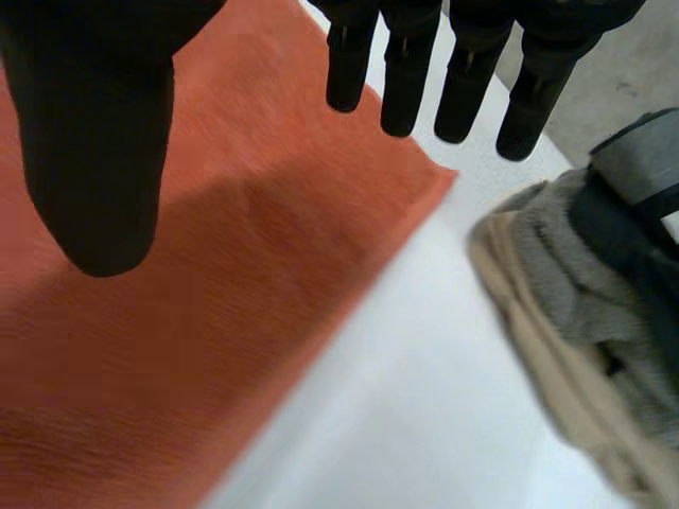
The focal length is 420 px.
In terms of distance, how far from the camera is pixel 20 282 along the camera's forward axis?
15.7cm

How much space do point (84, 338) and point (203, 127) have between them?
130mm

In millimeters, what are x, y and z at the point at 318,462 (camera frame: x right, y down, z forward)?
(-8, 96, 188)

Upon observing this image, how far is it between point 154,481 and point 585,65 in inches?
25.73

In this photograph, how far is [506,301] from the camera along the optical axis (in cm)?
30.3

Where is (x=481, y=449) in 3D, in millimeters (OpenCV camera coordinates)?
(86, 117, 246)

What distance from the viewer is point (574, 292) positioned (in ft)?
0.912

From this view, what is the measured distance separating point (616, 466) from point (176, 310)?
30.9 centimetres

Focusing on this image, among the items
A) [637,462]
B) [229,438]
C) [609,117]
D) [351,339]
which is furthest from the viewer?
[609,117]

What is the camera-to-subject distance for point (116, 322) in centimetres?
16.8

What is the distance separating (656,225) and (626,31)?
0.411 metres

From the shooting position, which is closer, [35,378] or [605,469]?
[35,378]

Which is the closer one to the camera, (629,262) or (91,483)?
(91,483)

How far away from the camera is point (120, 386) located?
15.9cm

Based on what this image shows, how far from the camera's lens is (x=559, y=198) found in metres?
0.282

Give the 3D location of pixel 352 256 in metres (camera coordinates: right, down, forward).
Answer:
(0.010, 0.003, 0.256)

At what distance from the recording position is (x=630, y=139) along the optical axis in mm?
241

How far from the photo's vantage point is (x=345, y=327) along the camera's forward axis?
230mm

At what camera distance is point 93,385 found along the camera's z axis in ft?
0.508

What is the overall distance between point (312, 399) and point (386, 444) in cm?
4.7

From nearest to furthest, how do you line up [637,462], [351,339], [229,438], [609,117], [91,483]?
[91,483] → [229,438] → [351,339] → [637,462] → [609,117]

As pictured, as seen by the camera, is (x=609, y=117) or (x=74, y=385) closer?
(x=74, y=385)

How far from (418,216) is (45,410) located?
0.245 meters
